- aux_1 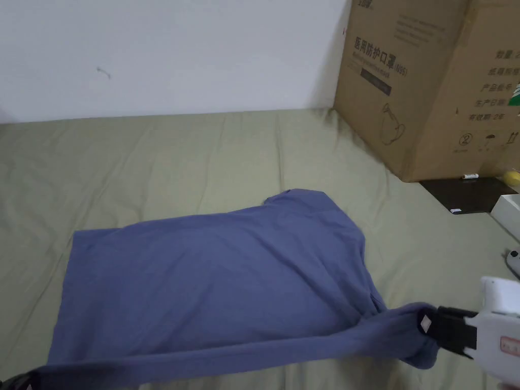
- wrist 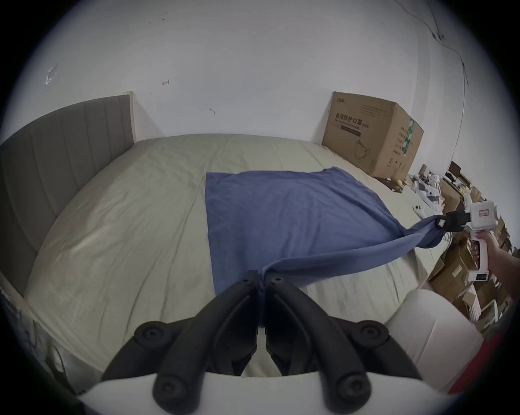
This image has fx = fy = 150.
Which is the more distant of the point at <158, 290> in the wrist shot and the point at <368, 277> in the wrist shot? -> point at <368, 277> in the wrist shot
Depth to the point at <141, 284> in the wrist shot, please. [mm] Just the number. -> 176
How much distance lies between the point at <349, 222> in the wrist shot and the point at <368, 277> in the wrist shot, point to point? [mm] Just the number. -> 166
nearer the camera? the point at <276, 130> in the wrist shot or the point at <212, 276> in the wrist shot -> point at <212, 276> in the wrist shot
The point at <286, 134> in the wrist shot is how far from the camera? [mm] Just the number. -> 1122
